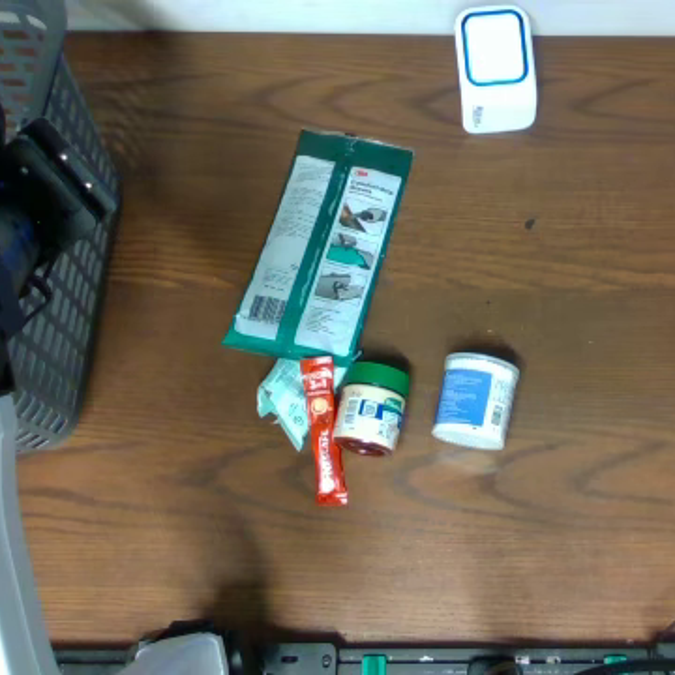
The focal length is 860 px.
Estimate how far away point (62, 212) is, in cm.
51.1
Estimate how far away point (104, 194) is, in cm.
53.3
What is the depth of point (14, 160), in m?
0.493
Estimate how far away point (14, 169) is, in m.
0.495
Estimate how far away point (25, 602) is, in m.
0.386
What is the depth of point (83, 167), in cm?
52.4
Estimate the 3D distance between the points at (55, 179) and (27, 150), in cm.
2.1
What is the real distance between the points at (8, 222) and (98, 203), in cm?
8.2
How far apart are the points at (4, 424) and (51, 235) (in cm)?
17.4
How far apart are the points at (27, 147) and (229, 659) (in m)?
0.427
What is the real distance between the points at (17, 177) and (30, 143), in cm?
2.1
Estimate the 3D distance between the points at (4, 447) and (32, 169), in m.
0.193
